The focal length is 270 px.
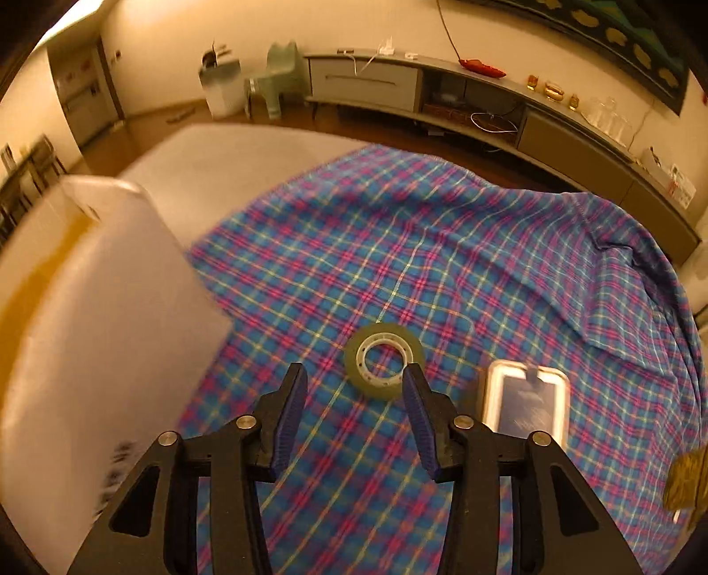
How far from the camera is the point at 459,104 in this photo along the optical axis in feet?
3.294

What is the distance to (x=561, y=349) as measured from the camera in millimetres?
161

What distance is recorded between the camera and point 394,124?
4.268 feet

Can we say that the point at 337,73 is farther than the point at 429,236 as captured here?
Yes

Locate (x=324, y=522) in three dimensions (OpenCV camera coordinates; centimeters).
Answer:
(-1.6, 12.2, 11.2)

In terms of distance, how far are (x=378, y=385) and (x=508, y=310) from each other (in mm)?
113

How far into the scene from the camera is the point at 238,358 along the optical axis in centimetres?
16.5

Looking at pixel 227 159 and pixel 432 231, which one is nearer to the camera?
pixel 432 231

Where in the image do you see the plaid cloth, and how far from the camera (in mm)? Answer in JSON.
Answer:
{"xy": [443, 248], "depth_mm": 206}

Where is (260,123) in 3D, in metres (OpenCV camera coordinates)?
(-0.597, -1.131, 1.405)

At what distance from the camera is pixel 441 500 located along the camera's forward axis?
11.7 cm

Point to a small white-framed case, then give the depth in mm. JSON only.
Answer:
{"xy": [525, 405], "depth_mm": 99}

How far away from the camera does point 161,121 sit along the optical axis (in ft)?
6.046

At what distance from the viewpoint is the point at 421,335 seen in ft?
0.560

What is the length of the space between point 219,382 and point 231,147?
13.56 inches

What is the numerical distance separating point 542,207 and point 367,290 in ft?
0.613

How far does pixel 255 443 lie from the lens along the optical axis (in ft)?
0.220

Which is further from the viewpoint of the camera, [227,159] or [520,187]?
[520,187]

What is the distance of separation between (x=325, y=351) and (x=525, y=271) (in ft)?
0.555
